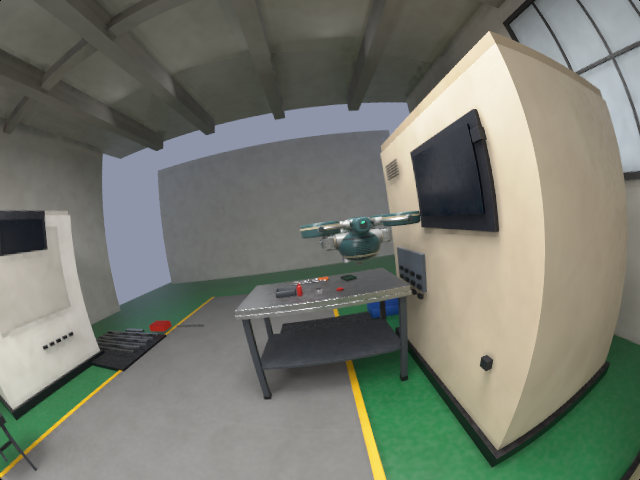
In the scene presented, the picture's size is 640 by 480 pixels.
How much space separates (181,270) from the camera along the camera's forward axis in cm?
750.6

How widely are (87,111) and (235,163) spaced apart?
17.085ft

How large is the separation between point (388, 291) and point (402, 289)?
0.10 meters

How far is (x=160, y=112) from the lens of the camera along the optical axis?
3.76 m

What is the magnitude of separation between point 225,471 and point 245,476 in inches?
5.46

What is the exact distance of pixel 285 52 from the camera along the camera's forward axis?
3.01m

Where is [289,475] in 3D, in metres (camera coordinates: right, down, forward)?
(-0.174, 1.343, 0.896)

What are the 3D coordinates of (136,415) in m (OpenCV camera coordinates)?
(-1.587, 1.518, 1.246)

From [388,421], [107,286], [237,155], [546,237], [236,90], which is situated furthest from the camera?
[237,155]

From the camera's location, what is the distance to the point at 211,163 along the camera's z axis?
7.28 meters

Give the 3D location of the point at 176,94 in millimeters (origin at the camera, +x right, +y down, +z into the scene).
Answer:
(-2423, -2457, 3039)

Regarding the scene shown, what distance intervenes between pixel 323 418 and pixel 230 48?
14.846ft

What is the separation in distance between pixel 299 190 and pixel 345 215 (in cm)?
165.1

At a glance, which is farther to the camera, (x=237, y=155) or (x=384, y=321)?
(x=237, y=155)

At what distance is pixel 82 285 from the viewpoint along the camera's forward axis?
3.33m

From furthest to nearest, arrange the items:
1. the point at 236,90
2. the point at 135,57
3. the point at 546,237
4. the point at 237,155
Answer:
the point at 237,155 → the point at 236,90 → the point at 135,57 → the point at 546,237

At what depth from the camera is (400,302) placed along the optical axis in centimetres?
163.4

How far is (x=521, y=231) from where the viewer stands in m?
0.70

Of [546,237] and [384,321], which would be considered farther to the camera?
[384,321]

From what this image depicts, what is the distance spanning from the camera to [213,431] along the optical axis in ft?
4.09

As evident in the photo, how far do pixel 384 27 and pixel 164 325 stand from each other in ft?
17.75

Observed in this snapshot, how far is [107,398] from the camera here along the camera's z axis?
1.35m

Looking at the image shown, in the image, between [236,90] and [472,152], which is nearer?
[472,152]
